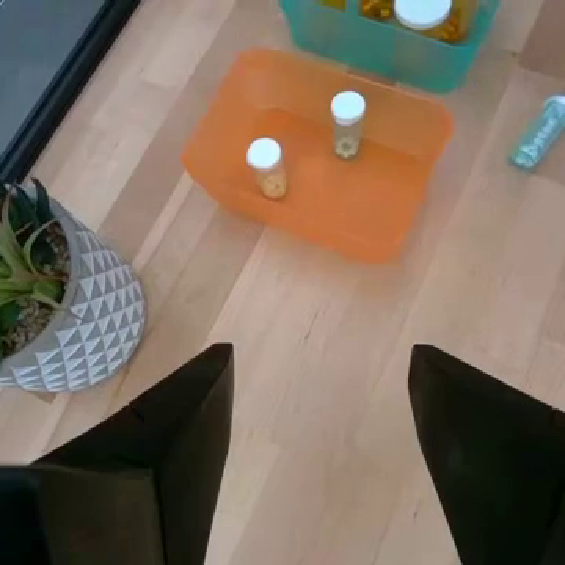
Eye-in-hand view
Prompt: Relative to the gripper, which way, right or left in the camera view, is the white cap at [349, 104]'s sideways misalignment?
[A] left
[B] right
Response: [B] right

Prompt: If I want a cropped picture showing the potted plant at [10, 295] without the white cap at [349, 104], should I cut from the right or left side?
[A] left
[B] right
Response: [B] right

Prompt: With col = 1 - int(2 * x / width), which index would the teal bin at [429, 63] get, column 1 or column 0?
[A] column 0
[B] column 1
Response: [A] column 0

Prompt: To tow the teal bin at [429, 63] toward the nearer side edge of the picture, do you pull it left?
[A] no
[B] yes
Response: [A] no

